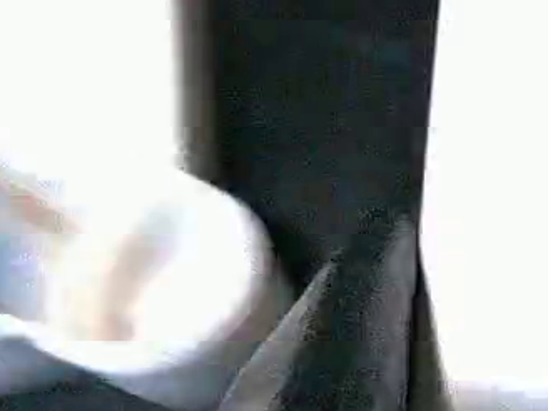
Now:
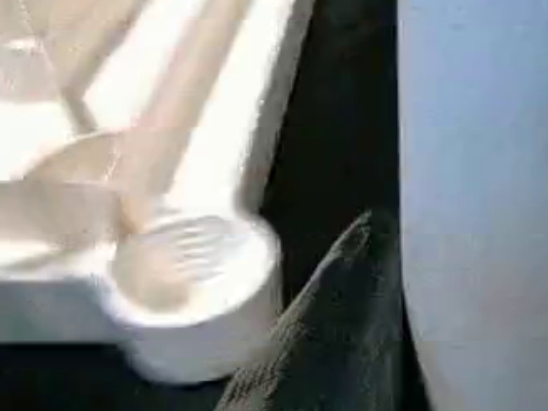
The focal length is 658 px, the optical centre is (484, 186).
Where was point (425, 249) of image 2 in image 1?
moved
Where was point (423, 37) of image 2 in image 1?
moved
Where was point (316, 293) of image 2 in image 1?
on the gripper
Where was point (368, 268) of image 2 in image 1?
on the gripper
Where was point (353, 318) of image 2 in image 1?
on the gripper
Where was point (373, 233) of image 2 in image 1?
on the gripper
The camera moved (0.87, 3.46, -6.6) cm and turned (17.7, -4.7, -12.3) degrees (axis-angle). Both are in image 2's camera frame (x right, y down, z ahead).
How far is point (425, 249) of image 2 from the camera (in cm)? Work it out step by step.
Match in image 1: it moved, so can't triangulate
Depth by eye ≈ 6.4 cm
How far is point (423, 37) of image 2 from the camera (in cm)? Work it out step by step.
Match in image 1: it moved, so can't triangulate
Depth by eye ≈ 5.5 cm
